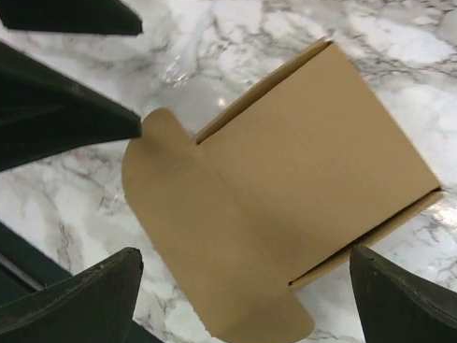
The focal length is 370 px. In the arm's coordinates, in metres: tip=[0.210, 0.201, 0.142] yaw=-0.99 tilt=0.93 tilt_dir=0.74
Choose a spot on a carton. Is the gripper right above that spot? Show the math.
Carton: at (252, 207)
Spot straight below the gripper: (273, 242)
Gap right in the image ≈ -0.012 m
Gap up in the image ≈ 0.022 m
Image right, in the arm's axes = (cos(yaw), sin(yaw)) = (cos(-0.99), sin(-0.99)) = (0.549, -0.836)
Image up, in the arm's axes = (-sin(yaw), cos(yaw)) = (0.836, 0.549)
Move = gap right × image right + gap up × image up = -0.012 × (0.549, -0.836) + 0.022 × (0.836, 0.549) = (0.012, 0.022) m
Goal = tip + move = (0.210, 0.201) + (0.012, 0.022) = (0.222, 0.223) m
Distance to move = √(0.012² + 0.022²) = 0.025 m
Lined up (within 0.02 m)? 0.025 ≥ 0.02, so no
